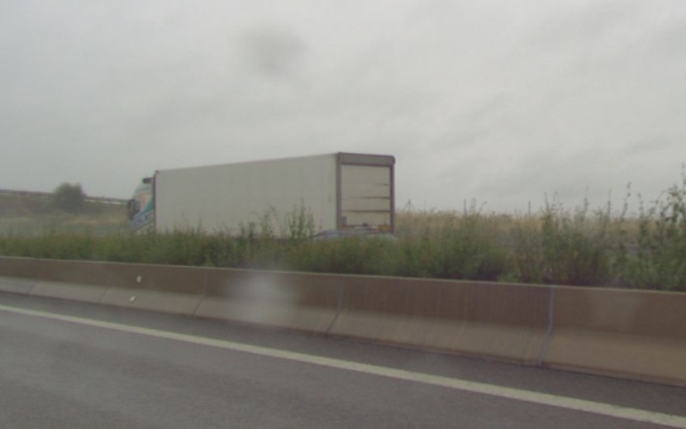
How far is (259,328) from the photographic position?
471 inches

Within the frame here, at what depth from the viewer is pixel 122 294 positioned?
1585 centimetres

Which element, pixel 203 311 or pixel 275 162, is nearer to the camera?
pixel 203 311

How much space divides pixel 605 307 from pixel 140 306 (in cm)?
959

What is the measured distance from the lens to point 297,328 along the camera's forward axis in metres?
11.3

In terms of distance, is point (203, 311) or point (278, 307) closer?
point (278, 307)

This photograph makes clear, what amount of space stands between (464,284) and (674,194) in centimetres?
297

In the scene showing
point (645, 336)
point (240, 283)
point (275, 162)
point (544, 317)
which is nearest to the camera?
point (645, 336)

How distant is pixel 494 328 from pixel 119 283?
924cm

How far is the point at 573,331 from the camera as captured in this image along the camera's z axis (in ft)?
26.0

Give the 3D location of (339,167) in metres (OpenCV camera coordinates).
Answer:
(-0.05, -1.59, 29.17)

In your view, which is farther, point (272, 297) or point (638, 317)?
point (272, 297)

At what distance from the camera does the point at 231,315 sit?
42.0 feet

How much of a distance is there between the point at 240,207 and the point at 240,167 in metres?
1.54

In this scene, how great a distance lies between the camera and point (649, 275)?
326 inches

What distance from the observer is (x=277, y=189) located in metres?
32.3

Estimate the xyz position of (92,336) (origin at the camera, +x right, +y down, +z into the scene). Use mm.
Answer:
(-3396, 1646, 12405)

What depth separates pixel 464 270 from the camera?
10.3 metres

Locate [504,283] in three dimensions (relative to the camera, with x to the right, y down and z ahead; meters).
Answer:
(1.95, 0.82, 9.82)

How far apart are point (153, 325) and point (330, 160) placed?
16.5 meters

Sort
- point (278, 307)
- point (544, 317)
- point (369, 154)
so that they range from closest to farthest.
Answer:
point (544, 317) → point (278, 307) → point (369, 154)

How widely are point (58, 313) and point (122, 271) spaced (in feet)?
4.41

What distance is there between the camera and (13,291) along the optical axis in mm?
19964
